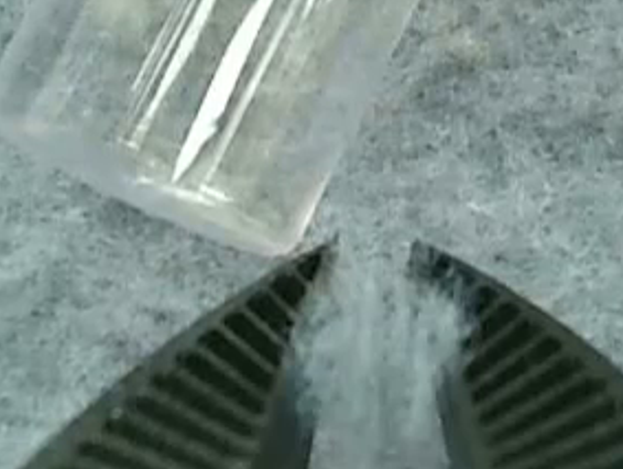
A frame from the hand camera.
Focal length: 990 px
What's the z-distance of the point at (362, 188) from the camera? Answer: About 5.6 in.
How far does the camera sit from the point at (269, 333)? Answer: About 4.5 in.
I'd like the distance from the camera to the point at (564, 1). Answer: About 5.4 in.
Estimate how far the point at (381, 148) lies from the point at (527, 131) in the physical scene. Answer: About 0.8 in.
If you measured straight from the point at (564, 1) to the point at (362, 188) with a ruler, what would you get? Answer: About 1.6 in.
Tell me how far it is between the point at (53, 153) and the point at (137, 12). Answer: About 1.0 in.
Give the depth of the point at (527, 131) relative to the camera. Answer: About 5.5 in.
